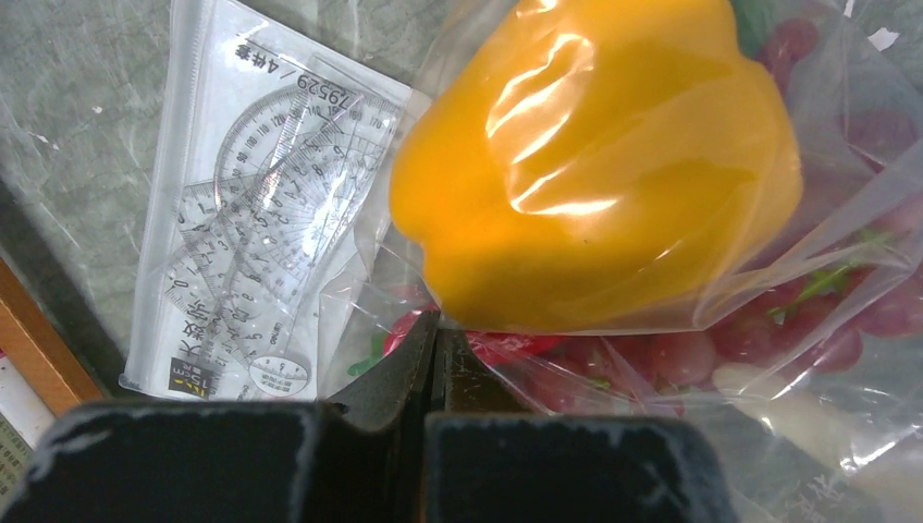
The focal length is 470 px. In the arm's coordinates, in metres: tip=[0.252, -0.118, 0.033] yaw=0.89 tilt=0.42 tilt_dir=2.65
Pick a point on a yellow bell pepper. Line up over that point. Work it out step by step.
Yellow bell pepper: at (598, 179)
Where the gripper would land: (450, 278)
Gap right in the picture: about 0.036 m
Gap up in the picture: about 0.057 m
Picture right, in the arm's axes = (cos(yaw), sin(yaw)) = (cos(0.89), sin(0.89)) = (0.629, 0.777)
Picture up, in the arm's axes = (-sin(yaw), cos(yaw)) = (-0.777, 0.629)
Move = gap right * picture right + gap up * picture up = 0.036 * (0.629, 0.777) + 0.057 * (-0.777, 0.629) = (-0.022, 0.064) m
Goal = tip + move = (0.252, -0.118) + (-0.022, 0.064) = (0.230, -0.054) m
Distance to move = sqrt((-0.022)^2 + 0.064^2) = 0.068 m
Lined up before moving (within 0.02 m)? 0.068 >= 0.02, so no
